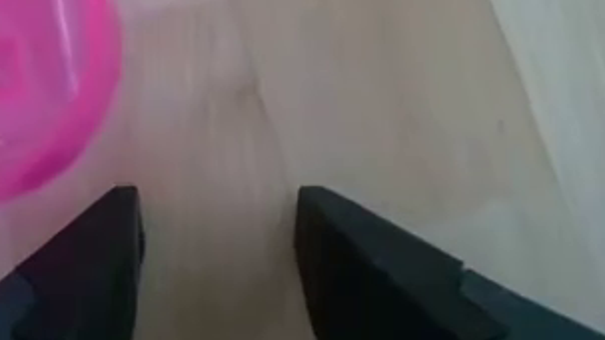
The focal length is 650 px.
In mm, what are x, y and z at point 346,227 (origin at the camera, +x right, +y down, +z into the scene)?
(6, 8, 93)

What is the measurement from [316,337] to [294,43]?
0.165ft

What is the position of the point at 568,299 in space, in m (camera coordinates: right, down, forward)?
(0.043, 0.021, 0.121)

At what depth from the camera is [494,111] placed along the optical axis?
123 millimetres

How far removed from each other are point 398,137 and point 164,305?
50 millimetres

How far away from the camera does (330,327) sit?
0.344 ft

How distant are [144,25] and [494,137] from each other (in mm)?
65

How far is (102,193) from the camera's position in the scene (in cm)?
10.8

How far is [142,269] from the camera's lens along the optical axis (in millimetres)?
107

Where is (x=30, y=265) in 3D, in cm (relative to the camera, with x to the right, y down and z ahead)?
(-3.1, 1.1, 7.1)

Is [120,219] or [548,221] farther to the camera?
[548,221]

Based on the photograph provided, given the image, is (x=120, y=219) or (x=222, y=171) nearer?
(x=120, y=219)

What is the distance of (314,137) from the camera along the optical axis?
0.379 ft

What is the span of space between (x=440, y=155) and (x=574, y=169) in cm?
2.4

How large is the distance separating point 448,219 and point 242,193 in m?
0.035

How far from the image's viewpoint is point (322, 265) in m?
0.103

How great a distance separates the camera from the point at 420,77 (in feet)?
0.396

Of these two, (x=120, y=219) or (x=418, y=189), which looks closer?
(x=120, y=219)

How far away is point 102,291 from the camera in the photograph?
0.070 meters

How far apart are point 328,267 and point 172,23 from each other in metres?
0.050

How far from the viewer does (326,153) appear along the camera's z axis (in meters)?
0.116
